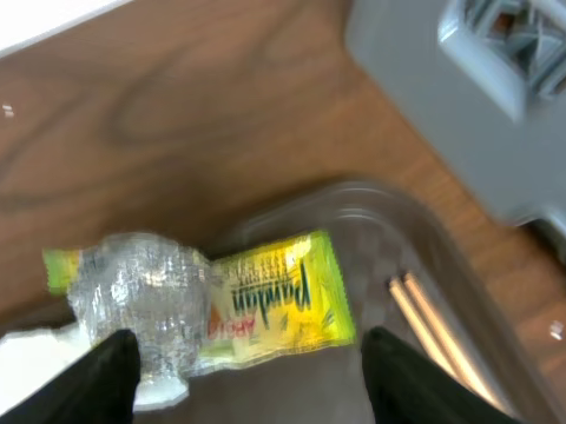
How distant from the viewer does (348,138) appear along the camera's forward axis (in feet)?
0.80

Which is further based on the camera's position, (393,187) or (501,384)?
(393,187)

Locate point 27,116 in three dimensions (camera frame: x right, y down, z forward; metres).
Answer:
(-0.167, -0.063, 0.236)

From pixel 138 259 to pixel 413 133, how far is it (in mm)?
182

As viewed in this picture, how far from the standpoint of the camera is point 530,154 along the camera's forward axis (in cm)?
19.3

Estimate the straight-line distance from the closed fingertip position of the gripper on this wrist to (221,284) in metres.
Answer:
0.10

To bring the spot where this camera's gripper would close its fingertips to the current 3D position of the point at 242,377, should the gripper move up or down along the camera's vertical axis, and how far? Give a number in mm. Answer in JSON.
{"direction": "down", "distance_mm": 48}

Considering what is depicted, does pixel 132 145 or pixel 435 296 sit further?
pixel 132 145

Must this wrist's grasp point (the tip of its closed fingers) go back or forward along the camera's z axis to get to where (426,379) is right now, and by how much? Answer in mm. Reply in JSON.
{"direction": "back", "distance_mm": 26}

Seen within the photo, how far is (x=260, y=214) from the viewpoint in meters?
0.22

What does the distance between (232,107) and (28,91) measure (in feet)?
0.46

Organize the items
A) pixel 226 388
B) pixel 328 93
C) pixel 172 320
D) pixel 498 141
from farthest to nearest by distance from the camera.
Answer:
pixel 328 93, pixel 498 141, pixel 226 388, pixel 172 320

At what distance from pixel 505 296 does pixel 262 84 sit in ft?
0.62

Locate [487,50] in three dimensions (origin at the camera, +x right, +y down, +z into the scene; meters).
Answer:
(0.097, -0.077, 0.189)

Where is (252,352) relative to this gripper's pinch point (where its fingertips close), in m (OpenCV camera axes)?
(-0.006, 0.035, 0.092)

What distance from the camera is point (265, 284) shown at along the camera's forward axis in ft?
0.65

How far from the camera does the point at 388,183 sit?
0.23 metres

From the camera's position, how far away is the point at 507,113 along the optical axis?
19.3 centimetres

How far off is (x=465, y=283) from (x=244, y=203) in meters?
0.13

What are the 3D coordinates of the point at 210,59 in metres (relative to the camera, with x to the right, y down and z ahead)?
(-0.050, -0.105, 0.259)

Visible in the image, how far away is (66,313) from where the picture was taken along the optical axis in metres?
0.19

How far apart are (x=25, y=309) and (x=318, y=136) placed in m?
0.19

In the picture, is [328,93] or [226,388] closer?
[226,388]

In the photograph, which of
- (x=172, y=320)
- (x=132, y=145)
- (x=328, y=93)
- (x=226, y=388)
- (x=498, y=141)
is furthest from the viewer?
(x=328, y=93)

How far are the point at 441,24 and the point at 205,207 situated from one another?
157 millimetres

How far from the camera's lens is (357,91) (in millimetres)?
255

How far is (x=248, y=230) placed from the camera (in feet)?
0.70
